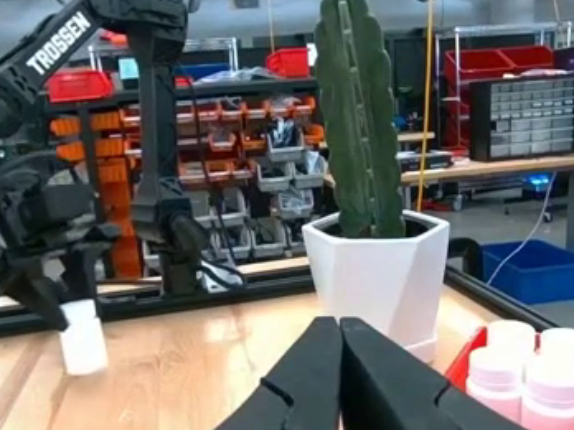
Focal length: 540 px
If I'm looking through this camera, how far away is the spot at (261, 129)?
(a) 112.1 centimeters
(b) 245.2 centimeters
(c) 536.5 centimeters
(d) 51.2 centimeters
b
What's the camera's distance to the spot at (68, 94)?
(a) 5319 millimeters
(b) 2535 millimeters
b
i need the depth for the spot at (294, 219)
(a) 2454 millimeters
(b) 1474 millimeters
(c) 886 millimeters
a
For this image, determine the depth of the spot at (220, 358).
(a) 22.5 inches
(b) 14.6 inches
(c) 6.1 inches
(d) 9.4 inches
a
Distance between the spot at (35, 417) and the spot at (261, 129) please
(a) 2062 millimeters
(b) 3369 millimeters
a
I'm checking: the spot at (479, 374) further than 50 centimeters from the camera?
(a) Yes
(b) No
b
